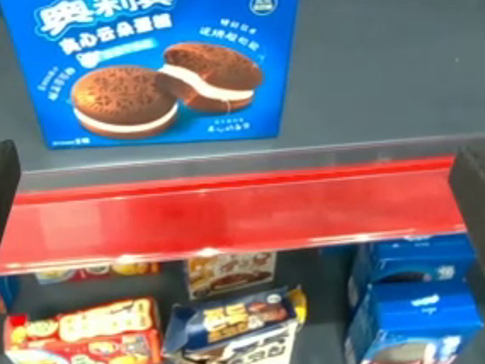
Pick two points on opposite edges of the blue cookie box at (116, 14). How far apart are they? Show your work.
Actual size ≈ 11.2 cm
Endpoints: (4, 14), (295, 14)
Size in pixels = 295 − 4 = 291 px
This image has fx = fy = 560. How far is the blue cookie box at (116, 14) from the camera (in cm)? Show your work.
Depth = focal length × actual size / size in pixels = 560 × 11.2 / 291 = 21.6 cm
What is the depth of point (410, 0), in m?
0.332
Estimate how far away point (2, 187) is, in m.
0.116
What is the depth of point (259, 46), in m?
0.231
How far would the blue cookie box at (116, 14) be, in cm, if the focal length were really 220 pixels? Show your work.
Depth = focal length × actual size / size in pixels = 220 × 11.2 / 291 = 8.5 cm
